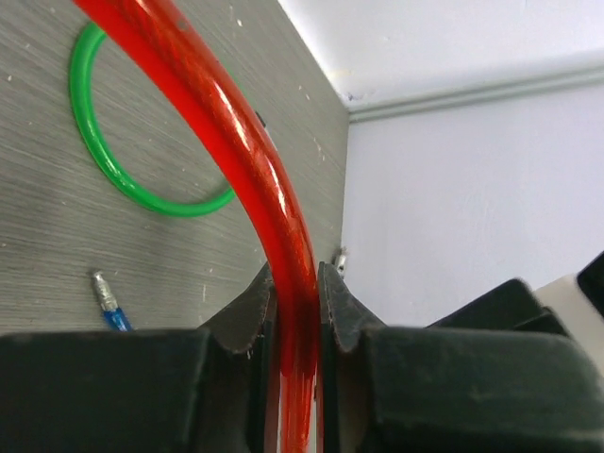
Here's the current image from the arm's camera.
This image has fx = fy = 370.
1. Is the spot at pixel (368, 109) less than 1300 millimetres out from the lens? (yes/no)
Yes
2. Is the spot at pixel (428, 150) less than 1000 millimetres out from the lens? (yes/no)
Yes
3. Is the spot at pixel (437, 117) less than 1000 millimetres out from the lens? (yes/no)
Yes
4. Is the spot at pixel (225, 106) less than 50 millimetres out from the lens? (yes/no)
No
5. Is the spot at pixel (539, 273) less than 1500 millimetres out from the lens? (yes/no)
Yes
6. Is the spot at pixel (425, 190) less than 2000 millimetres out from the lens? (yes/no)
Yes
7. So how far away from us is the spot at pixel (110, 142) in this picture?
291 millimetres
